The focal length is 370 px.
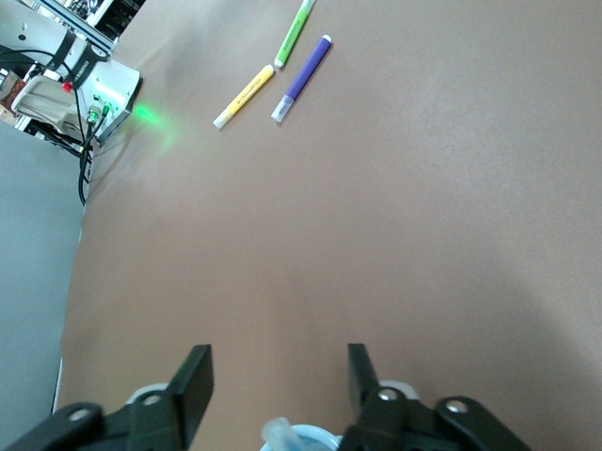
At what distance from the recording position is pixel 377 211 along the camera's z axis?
1.129 feet

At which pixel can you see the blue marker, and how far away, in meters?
(279, 435), 0.179 meters

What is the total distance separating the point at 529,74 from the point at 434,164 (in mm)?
104

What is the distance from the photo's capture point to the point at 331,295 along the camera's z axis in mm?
341

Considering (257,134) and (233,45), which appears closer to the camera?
(257,134)

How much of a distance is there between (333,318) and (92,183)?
2.835 feet

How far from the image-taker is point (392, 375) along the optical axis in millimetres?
277

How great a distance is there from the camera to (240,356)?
0.384m

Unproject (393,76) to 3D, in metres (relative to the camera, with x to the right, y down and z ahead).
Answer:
(0.099, -0.165, 0.398)

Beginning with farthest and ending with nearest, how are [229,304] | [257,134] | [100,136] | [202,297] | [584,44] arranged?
[100,136], [257,134], [202,297], [229,304], [584,44]

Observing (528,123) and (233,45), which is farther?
(233,45)

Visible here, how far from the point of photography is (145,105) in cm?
90.8

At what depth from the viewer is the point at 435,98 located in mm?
351

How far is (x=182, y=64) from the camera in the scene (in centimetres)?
84.8

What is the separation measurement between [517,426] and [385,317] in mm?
112

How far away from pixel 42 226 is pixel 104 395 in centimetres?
51.0

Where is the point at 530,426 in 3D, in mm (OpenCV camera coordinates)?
(136, 119, 215)

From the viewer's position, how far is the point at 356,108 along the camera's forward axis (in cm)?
41.5
